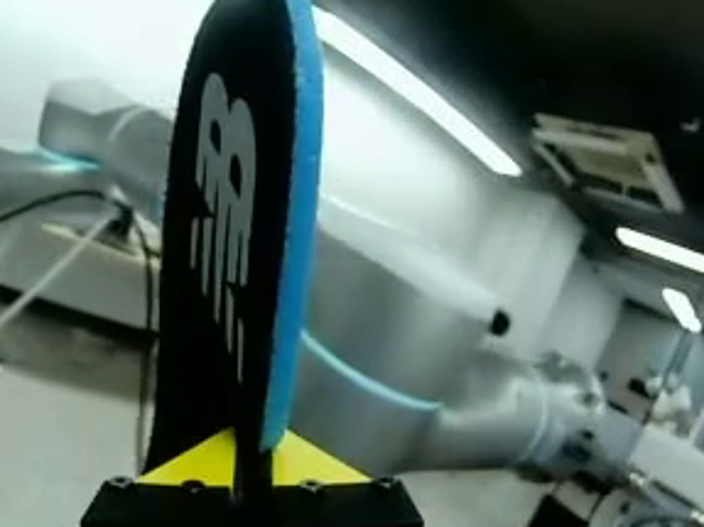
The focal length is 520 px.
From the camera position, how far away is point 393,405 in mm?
336

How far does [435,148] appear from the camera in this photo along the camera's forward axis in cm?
416.5

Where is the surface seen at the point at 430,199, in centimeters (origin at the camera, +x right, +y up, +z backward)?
(66.5, 52.5, -429.8)

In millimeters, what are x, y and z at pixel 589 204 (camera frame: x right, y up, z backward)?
(2246, 511, -4473)

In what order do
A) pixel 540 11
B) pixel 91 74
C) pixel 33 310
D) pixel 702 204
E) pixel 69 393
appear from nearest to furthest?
pixel 69 393 → pixel 91 74 → pixel 33 310 → pixel 540 11 → pixel 702 204

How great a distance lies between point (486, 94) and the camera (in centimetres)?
389.7

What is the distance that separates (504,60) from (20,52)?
351.0 centimetres

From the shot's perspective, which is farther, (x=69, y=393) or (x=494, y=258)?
(x=494, y=258)

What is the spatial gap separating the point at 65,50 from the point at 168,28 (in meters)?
0.641

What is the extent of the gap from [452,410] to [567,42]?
363.6cm

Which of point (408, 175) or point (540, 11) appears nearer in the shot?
point (540, 11)

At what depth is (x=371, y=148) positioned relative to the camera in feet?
12.584

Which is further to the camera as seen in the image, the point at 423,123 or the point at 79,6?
the point at 423,123

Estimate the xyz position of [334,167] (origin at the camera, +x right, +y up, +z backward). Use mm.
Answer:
(-117, 690, -3709)

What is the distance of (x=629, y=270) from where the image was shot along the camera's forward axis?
21.182 feet

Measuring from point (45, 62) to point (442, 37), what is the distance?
2701 mm

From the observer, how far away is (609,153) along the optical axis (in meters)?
3.114

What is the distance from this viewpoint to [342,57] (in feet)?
11.365

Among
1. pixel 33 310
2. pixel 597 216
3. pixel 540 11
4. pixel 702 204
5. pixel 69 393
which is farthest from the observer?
pixel 597 216

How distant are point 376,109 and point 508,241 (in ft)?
6.029

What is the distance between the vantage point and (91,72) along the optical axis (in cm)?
253.1

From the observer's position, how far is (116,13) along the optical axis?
2506 millimetres

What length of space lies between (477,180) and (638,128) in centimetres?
166.6
